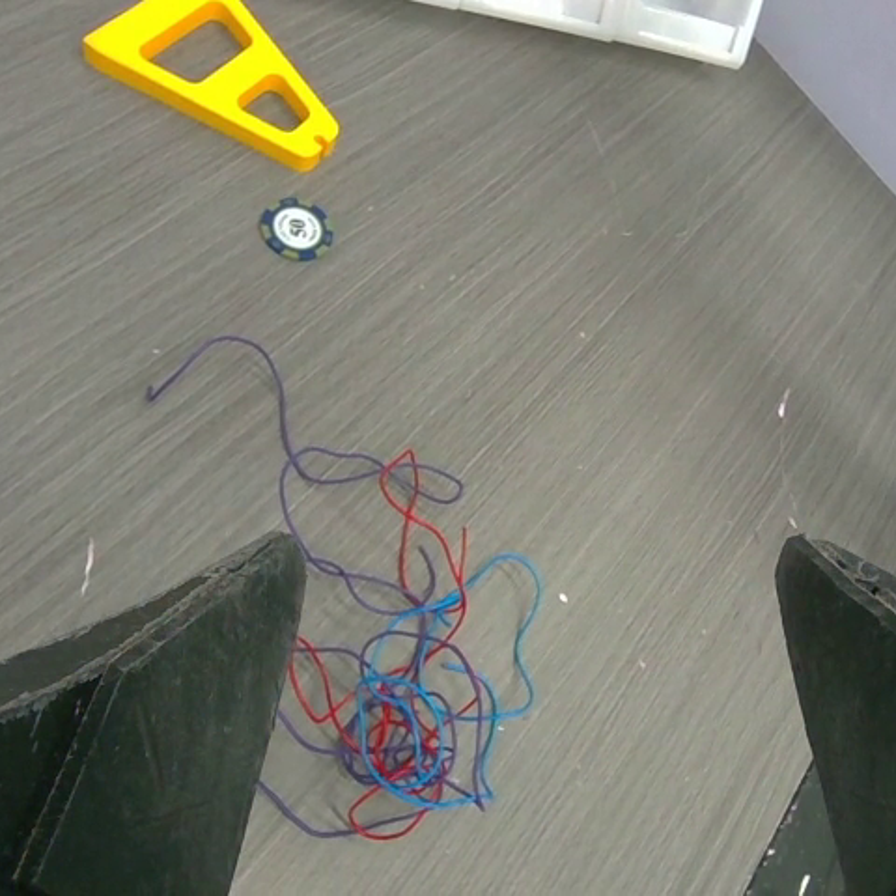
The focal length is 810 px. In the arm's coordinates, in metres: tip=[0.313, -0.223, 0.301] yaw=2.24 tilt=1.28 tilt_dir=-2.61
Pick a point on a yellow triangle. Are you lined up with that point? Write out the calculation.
Yellow triangle: at (124, 45)
Spot straight below the gripper: (318, 689)
Error right in the picture ~ -0.144 m
Error up in the picture ~ 0.332 m
Picture right, in the arm's axes = (cos(yaw), sin(yaw)) = (cos(2.24), sin(2.24)) = (-0.620, 0.784)
Picture up, in the arm's axes = (-sin(yaw), cos(yaw)) = (-0.784, -0.620)
Move = error right * picture right + error up * picture up = -0.144 * (-0.620, 0.784) + 0.332 * (-0.784, -0.620) = (-0.171, -0.319) m
Target = tip + move = (0.313, -0.223) + (-0.171, -0.319) = (0.142, -0.542) m
Distance to move = sqrt((-0.171)**2 + (-0.319)**2) = 0.362 m
Lined up (within 0.02 m)? 0.362 >= 0.02, so no
